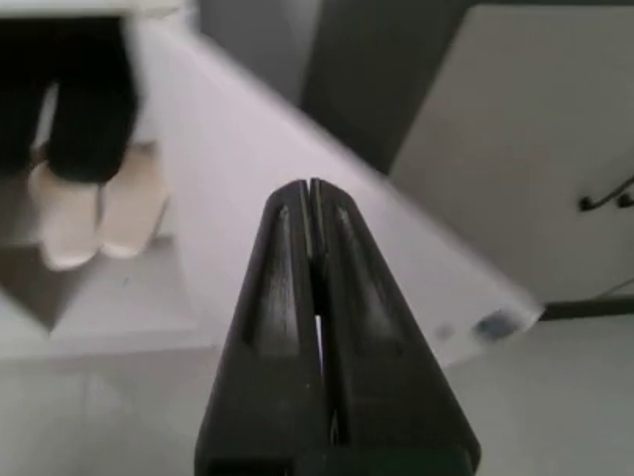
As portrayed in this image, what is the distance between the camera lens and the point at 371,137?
522mm

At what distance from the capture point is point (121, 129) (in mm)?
508

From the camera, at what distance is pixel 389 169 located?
1.599 ft

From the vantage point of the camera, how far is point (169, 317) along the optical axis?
0.908 meters

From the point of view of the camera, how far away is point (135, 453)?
0.897 m

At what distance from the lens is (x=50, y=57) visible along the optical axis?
1.663 feet

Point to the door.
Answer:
(229, 118)
